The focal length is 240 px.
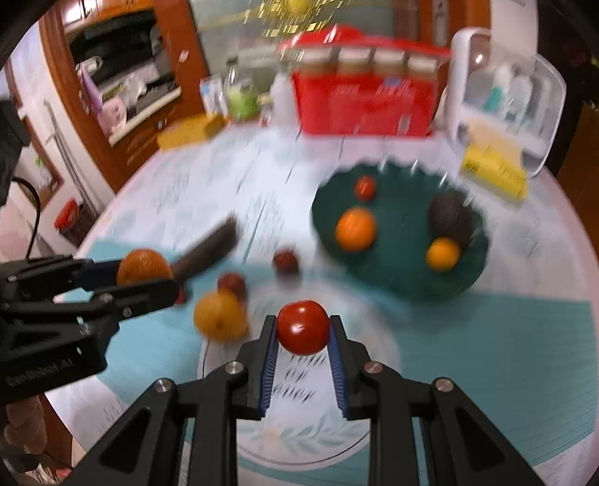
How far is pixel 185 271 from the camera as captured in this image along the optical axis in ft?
0.87

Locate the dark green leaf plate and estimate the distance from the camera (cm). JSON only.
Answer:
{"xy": [403, 264], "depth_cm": 25.2}

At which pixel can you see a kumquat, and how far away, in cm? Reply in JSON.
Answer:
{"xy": [442, 254], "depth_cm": 22.6}

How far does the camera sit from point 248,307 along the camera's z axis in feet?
0.82

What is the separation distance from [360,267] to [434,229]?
0.10m

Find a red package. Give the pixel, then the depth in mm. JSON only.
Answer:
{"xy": [363, 102], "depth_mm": 381}

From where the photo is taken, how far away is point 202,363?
0.704ft

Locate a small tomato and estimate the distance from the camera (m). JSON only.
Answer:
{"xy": [365, 187], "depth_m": 0.312}

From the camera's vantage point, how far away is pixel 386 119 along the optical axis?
0.41 metres

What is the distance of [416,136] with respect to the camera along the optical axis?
1.416ft

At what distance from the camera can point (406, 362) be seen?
0.19m

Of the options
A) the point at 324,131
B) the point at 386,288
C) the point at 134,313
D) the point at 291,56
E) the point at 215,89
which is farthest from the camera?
the point at 215,89

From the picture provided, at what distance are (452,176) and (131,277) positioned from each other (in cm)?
46.1

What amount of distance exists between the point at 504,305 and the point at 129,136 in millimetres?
1686

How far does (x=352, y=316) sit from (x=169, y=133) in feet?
2.17

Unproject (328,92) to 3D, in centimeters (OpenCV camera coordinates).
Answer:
(5.2, -27.5, 37.1)

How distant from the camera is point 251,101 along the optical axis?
0.53 m

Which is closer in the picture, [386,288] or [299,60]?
[386,288]

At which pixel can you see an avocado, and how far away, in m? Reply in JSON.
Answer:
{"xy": [450, 218], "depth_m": 0.230}

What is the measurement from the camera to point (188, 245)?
12.74 inches

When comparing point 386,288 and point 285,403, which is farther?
point 386,288

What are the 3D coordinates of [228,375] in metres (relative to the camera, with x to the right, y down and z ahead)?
(-0.024, 0.043, 0.067)

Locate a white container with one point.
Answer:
[509,104]
